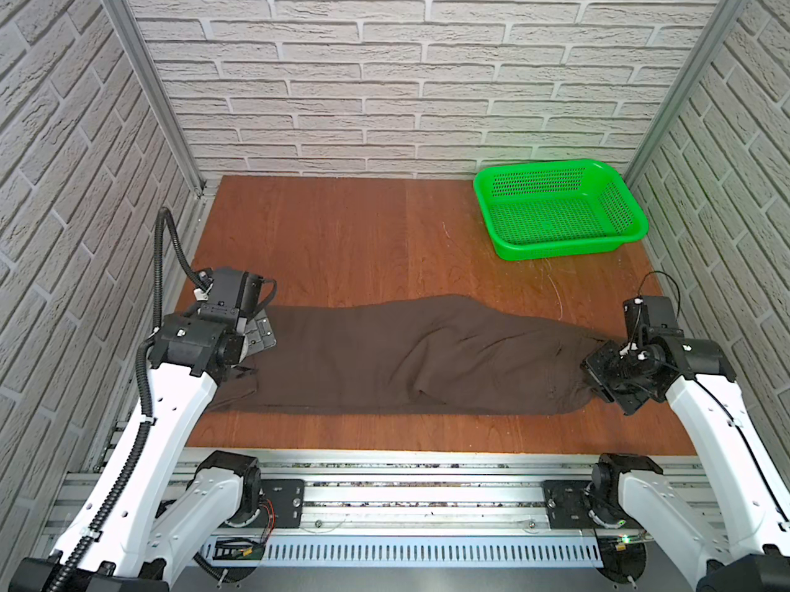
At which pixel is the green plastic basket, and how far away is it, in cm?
(552, 208), 119.9 cm
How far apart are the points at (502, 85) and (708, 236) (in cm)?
55.5
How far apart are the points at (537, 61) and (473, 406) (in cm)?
74.7
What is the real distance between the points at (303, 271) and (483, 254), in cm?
44.1
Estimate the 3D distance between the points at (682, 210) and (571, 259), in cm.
27.5
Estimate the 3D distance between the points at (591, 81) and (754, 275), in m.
0.526
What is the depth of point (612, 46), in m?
0.982
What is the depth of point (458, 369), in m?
0.870
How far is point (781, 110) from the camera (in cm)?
78.5
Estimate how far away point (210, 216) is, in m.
1.175
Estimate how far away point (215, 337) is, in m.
0.502
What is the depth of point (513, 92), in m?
1.078
